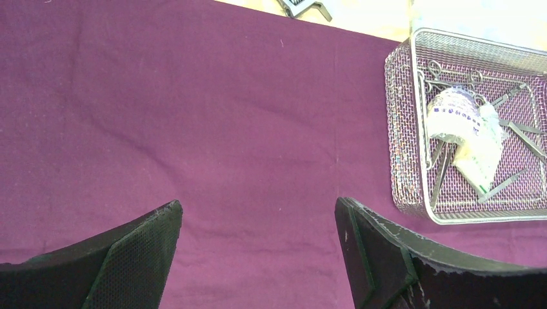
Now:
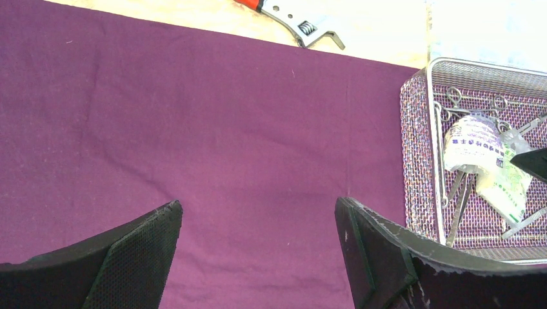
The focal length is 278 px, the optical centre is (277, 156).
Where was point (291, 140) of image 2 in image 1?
[281, 108]
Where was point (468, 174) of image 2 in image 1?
[448, 143]
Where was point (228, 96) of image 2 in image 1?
[217, 63]
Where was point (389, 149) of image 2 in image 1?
[375, 119]
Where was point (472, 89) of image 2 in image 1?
[451, 63]
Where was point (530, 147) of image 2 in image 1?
[502, 119]
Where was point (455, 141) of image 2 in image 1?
[436, 110]
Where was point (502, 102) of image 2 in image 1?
[478, 76]
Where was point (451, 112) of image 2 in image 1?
[432, 85]
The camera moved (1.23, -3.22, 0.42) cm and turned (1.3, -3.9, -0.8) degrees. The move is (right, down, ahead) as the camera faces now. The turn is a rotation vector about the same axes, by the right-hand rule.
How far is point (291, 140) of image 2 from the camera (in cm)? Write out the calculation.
Same point in image 1: (281, 108)
Lens distortion: small
Corrected for the turn = (281, 108) rotated by (-1.3, 3.9, 0.8) degrees = (301, 115)
Shift in y = 115 - 140 = -25 px
Pixels from centre = 115 - 156 = -41 px
Depth = (focal length * move down - pixels from centre * move ahead) / shift = (278 * (-3.22) - (-41) * 0.42) / (-25) = (-895.16 - (-17.22)) / (-25) = -877.94 / (-25) = 35.1 cm
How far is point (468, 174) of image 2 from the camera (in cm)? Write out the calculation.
Same point in image 1: (448, 143)
Lens distortion: small
Corrected for the turn = (448, 143) rotated by (-1.3, 3.9, 0.8) degrees = (475, 151)
Shift in y = 151 - 174 = -23 px
Pixels from centre = 151 - 156 = -5 px
Depth = (focal length * move down - pixels from centre * move ahead) / shift = (278 * (-3.22) - (-5) * 0.42) / (-23) = (-895.16 - (-2.1)) / (-23) = -893.06 / (-23) = 38.8 cm
